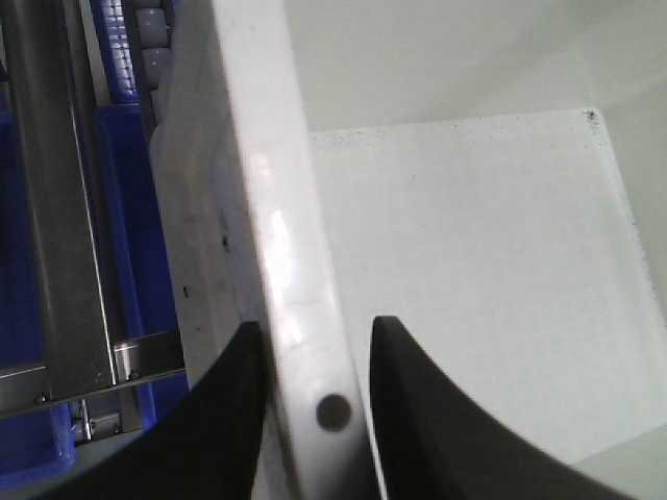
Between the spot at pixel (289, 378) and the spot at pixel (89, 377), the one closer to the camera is the spot at pixel (289, 378).
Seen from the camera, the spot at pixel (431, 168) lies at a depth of 36.3 centimeters.
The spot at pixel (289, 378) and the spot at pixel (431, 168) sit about 28.9 centimeters from each other.
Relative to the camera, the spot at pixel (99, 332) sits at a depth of 32.9 centimeters.
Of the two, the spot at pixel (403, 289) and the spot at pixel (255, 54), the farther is the spot at pixel (403, 289).
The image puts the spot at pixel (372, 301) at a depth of 32.8 centimeters.
